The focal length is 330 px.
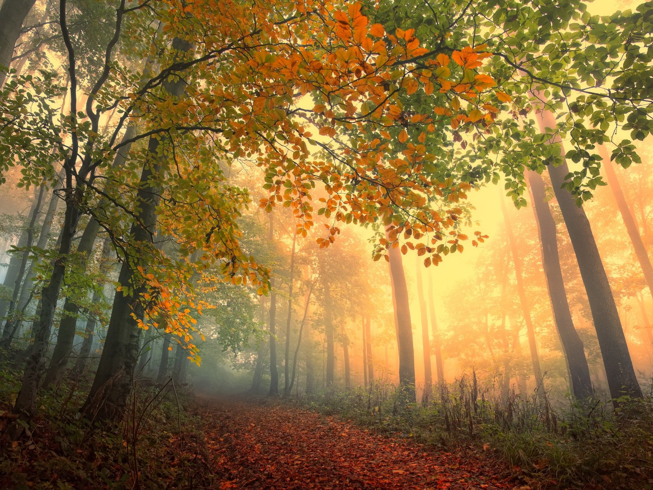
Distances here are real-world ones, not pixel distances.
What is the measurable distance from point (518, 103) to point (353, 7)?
2897 mm

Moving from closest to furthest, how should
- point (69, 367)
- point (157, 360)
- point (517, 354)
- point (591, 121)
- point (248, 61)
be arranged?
point (248, 61), point (591, 121), point (69, 367), point (157, 360), point (517, 354)

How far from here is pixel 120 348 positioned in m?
4.06

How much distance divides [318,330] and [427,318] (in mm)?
7936

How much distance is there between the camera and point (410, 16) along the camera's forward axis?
4.20 metres

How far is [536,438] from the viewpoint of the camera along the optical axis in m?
5.28

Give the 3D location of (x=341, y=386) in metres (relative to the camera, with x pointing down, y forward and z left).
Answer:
(8.41, 19.95, -0.56)

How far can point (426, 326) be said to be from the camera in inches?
949

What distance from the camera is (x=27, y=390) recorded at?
114 inches

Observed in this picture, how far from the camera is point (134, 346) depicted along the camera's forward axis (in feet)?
13.8

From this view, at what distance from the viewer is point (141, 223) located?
10.4 ft

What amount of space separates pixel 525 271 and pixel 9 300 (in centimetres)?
2664

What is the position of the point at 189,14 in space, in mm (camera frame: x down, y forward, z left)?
(-2897, 3842, 1756)

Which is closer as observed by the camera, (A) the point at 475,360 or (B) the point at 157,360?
(B) the point at 157,360

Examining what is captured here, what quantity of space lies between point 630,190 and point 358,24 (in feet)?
86.2

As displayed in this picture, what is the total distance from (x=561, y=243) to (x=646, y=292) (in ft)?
54.7

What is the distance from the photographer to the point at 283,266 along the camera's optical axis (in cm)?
1836

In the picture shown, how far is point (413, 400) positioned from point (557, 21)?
370 inches

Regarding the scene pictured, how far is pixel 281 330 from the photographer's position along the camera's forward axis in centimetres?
2740

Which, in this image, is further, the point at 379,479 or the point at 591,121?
the point at 379,479

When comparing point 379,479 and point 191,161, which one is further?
point 191,161

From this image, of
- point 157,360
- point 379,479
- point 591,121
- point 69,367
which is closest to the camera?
point 591,121

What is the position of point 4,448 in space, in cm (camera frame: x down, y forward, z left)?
(188, 245, 295)
